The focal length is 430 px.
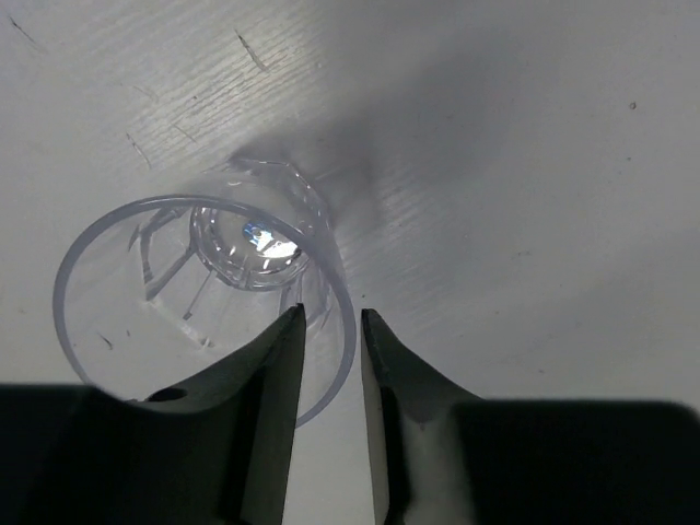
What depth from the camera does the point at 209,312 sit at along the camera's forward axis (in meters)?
0.217

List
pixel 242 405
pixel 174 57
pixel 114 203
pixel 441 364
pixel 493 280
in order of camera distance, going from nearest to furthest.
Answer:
pixel 242 405 → pixel 174 57 → pixel 114 203 → pixel 493 280 → pixel 441 364

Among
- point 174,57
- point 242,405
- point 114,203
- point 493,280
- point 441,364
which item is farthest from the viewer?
point 441,364

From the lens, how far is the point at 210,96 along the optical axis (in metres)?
0.175

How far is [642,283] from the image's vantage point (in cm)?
21.9

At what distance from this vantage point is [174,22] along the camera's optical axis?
163mm

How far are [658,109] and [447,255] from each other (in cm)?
10.9

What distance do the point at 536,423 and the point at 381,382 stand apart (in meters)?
0.053

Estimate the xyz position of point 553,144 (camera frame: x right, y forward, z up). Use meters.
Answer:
(0.091, 0.187, 0.053)

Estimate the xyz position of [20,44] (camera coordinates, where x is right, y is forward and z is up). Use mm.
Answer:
(-128, 165, 86)

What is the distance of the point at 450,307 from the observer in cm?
22.2

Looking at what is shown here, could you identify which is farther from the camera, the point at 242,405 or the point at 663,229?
the point at 663,229

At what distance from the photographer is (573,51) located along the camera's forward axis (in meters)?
0.172

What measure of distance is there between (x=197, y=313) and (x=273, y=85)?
11.6 centimetres

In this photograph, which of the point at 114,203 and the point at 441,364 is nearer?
the point at 114,203

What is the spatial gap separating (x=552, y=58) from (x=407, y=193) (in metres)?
0.080

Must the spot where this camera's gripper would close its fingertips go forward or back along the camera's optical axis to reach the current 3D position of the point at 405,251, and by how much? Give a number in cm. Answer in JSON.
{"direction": "forward", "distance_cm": 5.8}

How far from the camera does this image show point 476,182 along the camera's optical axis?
19.4 centimetres

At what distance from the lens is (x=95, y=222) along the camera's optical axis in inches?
7.74

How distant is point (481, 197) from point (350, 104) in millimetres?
73

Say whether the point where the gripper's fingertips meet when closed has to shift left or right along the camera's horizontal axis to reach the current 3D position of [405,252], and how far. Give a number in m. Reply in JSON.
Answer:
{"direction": "right", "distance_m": 0.033}

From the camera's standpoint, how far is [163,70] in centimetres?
17.1

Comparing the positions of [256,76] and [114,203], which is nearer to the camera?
[256,76]

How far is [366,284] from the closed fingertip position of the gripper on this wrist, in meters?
0.068

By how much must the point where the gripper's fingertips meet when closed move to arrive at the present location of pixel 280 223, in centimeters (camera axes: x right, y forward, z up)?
(-2.5, 4.3, 3.6)

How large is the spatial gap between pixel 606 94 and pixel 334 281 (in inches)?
5.67

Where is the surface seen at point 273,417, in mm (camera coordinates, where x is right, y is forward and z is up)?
(-16, 94, -33)
